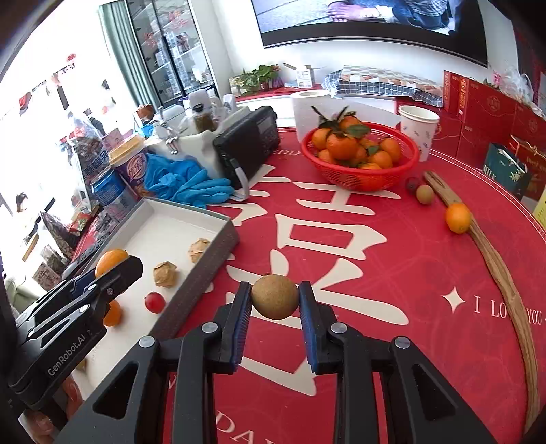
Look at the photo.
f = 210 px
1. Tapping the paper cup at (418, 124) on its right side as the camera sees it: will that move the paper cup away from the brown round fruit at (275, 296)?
no
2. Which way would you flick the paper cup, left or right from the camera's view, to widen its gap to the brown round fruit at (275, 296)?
right
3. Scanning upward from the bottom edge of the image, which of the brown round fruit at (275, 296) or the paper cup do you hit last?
the paper cup
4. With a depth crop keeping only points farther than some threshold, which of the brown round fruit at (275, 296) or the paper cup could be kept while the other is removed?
the paper cup
